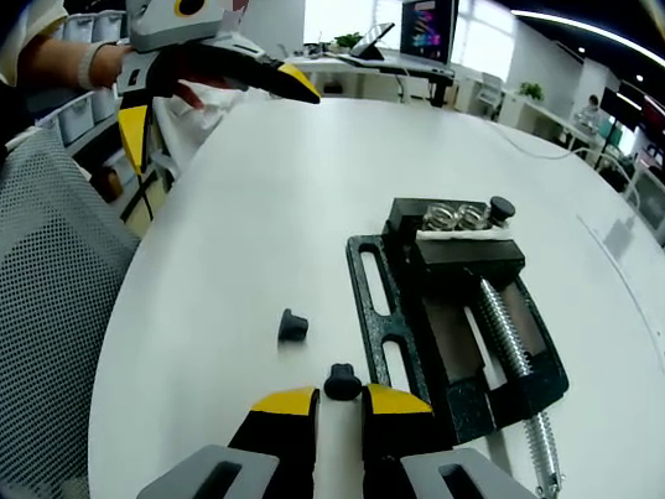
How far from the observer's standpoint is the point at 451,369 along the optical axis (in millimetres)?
106

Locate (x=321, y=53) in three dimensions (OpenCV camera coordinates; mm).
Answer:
(-125, -2097, 2236)

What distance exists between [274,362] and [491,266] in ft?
0.442

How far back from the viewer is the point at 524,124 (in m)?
2.517

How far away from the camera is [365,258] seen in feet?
0.615

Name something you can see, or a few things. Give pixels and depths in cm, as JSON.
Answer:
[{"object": "dark vise", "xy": [458, 307], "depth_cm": 13.1}, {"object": "dark rubber stopper", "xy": [498, 208], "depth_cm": 13.9}]

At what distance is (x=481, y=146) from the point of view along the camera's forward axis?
0.404 meters

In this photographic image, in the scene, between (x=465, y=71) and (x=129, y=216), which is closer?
(x=129, y=216)

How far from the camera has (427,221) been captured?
0.151 metres

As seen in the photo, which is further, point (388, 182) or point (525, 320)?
point (388, 182)

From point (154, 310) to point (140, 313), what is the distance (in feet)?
0.040

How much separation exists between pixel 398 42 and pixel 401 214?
4.664 metres

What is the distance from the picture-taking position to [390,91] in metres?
2.550

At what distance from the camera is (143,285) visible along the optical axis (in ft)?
0.525

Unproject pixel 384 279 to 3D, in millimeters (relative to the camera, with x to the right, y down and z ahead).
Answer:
(34, 20, 171)

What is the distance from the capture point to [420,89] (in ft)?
11.682

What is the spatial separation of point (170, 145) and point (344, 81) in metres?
3.675

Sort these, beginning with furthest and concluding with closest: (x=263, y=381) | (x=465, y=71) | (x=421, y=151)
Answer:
(x=465, y=71)
(x=421, y=151)
(x=263, y=381)
